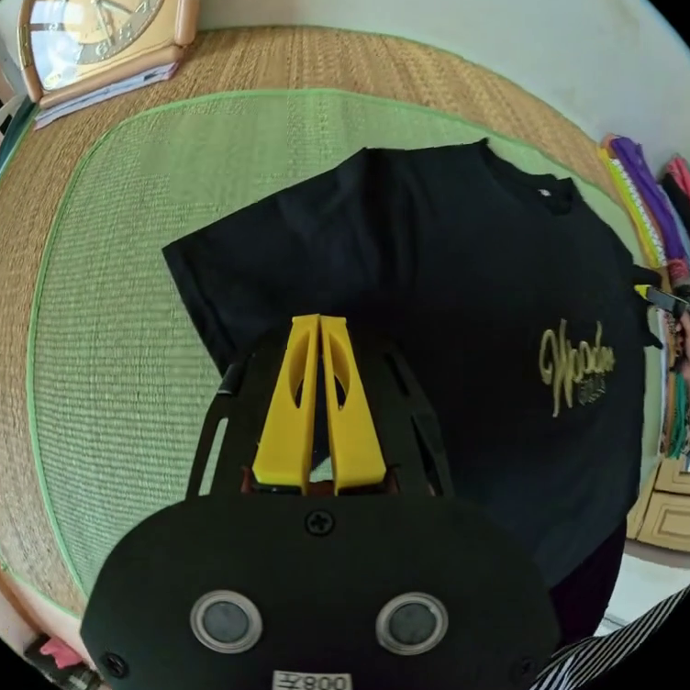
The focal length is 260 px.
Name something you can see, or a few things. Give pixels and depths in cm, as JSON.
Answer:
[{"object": "black t-shirt", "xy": [427, 311], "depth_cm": 20.6}, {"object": "green mat", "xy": [124, 320], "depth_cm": 16.2}]

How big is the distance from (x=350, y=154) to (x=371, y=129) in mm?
53

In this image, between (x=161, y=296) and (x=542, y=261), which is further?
(x=542, y=261)

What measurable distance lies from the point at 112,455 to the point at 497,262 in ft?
1.291

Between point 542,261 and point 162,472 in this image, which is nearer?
point 162,472

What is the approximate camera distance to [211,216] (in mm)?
183

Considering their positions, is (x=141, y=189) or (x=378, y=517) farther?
(x=141, y=189)

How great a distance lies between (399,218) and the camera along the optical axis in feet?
0.678

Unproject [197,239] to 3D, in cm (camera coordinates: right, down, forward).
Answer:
(-12.0, -8.5, 17.8)

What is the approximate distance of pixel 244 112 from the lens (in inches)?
7.70

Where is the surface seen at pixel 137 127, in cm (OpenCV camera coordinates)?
(-24.3, -25.7, 16.9)

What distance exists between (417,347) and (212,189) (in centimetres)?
22.8

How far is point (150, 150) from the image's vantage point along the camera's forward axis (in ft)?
0.568

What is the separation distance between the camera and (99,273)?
158mm

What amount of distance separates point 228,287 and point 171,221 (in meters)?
0.090

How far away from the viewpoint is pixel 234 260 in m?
0.181

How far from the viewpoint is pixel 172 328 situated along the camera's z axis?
0.560 ft

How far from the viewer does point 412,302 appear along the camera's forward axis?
20.5 centimetres
